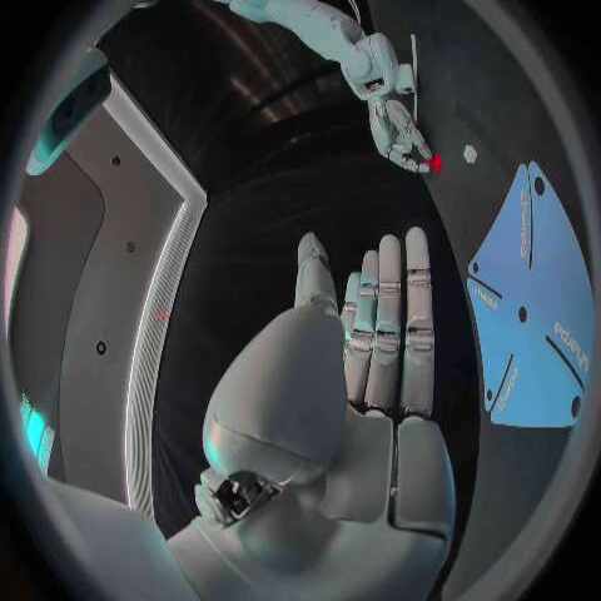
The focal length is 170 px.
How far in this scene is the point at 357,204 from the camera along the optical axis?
71.3cm

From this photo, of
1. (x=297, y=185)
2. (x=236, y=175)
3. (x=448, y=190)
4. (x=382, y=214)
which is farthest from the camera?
(x=236, y=175)

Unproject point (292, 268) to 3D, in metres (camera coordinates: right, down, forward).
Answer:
(-0.060, -0.113, 0.740)

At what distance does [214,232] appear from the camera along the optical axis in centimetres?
106.0

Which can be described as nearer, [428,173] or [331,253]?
[428,173]

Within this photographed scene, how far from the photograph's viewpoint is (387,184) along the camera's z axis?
0.676 metres

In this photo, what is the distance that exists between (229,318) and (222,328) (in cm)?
5.9

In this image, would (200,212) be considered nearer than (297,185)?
No

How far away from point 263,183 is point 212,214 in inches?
19.17

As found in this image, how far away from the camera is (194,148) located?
1.034 meters

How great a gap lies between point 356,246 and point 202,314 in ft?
2.815

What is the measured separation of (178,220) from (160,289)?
0.461 meters

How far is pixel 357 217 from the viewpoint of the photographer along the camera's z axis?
69.4cm

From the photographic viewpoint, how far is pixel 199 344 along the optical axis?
81.4 cm

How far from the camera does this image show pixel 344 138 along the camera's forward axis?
0.859m

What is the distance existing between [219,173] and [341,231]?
4.104 ft

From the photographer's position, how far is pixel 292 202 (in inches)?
34.02

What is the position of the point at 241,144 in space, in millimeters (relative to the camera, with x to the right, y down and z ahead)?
(-519, -1003, 1086)

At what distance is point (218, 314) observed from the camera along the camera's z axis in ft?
2.684

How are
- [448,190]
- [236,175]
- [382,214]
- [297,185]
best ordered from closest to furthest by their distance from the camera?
[448,190]
[382,214]
[297,185]
[236,175]

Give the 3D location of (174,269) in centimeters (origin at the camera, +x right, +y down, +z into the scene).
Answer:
(-100.1, -19.0, 106.5)

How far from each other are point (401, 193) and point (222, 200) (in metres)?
1.238

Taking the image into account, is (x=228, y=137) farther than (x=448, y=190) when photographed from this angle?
Yes
